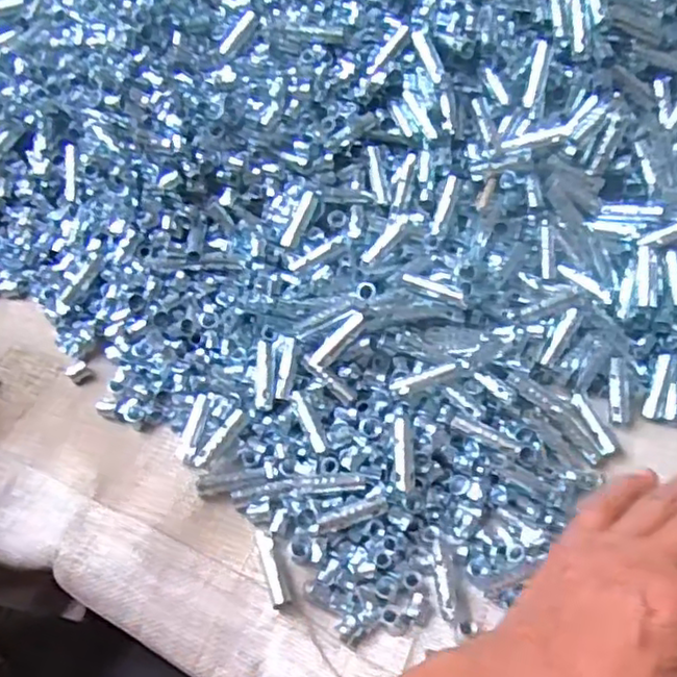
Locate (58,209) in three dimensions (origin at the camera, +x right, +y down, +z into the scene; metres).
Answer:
(-0.197, -0.090, 0.484)

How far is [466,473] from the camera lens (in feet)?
1.24

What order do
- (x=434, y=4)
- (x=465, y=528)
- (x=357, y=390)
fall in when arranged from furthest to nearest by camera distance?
1. (x=434, y=4)
2. (x=357, y=390)
3. (x=465, y=528)

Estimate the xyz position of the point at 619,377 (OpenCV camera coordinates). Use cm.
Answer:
(16.9, 2.3, 41.3)

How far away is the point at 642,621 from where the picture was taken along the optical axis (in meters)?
0.27

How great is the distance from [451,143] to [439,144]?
0.01 m

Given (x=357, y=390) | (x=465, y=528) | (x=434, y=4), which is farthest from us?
(x=434, y=4)

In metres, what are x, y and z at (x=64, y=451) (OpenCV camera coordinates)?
(-0.162, 0.067, 0.407)

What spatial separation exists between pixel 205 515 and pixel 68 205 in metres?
0.24

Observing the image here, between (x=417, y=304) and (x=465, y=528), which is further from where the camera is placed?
(x=417, y=304)

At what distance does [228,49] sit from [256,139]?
0.07 m

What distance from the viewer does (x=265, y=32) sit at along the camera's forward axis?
0.48 metres

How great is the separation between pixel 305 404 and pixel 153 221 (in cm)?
16.5

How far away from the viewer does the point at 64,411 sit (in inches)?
16.83

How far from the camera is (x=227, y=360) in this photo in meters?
0.43

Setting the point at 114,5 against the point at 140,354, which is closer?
the point at 140,354

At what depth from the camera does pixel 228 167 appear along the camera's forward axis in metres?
0.46

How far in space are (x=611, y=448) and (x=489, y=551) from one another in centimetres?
10.1

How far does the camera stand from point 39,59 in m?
0.49

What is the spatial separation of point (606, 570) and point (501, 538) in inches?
3.03

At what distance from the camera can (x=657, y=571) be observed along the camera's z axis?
28.2 centimetres

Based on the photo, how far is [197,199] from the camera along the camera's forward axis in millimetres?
461

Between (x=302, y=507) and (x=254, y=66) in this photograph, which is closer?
(x=302, y=507)
